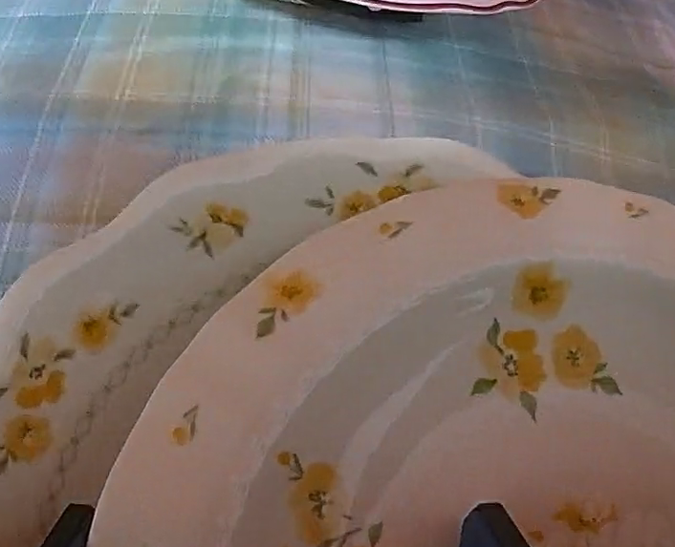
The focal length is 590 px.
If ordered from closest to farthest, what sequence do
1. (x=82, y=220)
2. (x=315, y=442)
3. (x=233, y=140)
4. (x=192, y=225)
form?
(x=315, y=442) < (x=192, y=225) < (x=82, y=220) < (x=233, y=140)

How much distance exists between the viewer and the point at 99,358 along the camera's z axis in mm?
117

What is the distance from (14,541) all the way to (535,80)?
23.0 cm

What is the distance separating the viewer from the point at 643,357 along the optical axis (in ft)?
0.42

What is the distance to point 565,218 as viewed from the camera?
127 mm

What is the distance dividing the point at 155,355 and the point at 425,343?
0.06m

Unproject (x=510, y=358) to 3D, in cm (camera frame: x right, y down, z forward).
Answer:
(3.9, 1.8, 12.6)

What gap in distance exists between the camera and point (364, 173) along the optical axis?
0.456ft

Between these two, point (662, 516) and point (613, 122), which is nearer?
point (662, 516)

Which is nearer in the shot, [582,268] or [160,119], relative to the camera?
[582,268]

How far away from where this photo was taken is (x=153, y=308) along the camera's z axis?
0.406 ft

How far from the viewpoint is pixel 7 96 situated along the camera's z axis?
0.17 meters

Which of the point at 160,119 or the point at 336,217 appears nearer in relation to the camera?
the point at 336,217

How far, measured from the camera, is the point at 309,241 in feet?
0.40

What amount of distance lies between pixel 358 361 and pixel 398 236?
28mm

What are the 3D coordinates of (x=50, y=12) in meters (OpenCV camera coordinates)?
(-0.109, -0.108, 0.198)

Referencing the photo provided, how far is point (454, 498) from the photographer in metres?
0.12

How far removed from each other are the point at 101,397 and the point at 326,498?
52mm

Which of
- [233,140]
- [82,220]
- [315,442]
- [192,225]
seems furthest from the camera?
[233,140]

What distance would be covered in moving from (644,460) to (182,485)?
4.22 inches

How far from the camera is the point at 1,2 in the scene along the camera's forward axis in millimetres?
199

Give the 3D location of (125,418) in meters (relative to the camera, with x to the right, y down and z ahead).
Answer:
(-0.046, 0.031, 0.119)

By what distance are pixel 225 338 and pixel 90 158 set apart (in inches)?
3.69
